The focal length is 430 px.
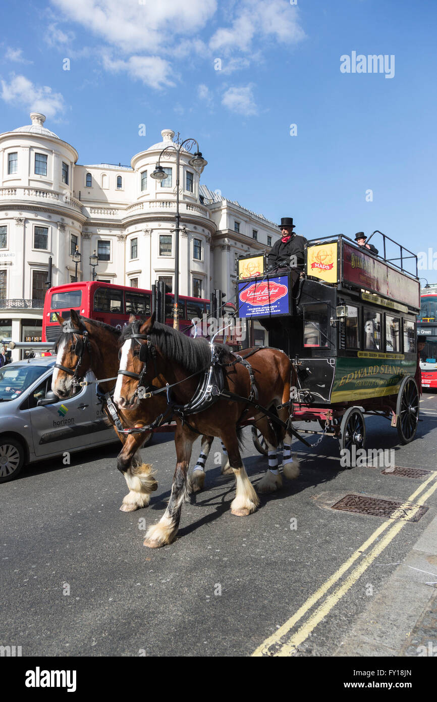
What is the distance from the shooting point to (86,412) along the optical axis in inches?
320

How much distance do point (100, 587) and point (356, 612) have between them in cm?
202

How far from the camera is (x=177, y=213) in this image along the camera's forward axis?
17859mm

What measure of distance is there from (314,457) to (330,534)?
3.53 meters

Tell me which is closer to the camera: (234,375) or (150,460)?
(234,375)

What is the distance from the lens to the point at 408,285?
10.4 m

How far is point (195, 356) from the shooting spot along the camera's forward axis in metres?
4.79

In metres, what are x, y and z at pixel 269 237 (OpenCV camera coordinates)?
(6.72, -15.07, 57.16)

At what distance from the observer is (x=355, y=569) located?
3824 millimetres

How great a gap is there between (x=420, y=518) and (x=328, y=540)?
4.36 ft

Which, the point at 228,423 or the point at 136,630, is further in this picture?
the point at 228,423

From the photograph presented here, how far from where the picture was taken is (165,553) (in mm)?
4176

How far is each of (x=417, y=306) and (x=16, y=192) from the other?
1522 inches

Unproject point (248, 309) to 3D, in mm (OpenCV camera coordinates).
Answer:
(525, -728, 7551)

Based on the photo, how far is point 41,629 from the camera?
3.02 metres

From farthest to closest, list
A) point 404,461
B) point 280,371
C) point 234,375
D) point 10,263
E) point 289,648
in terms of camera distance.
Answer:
point 10,263 > point 404,461 > point 280,371 > point 234,375 > point 289,648

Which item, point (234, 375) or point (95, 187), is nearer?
point (234, 375)

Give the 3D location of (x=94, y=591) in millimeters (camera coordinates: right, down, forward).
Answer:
(-1008, 1948, 3496)

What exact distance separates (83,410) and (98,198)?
4331cm

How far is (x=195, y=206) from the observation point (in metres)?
44.2

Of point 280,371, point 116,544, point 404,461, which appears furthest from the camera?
point 404,461

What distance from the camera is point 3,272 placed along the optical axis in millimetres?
38406
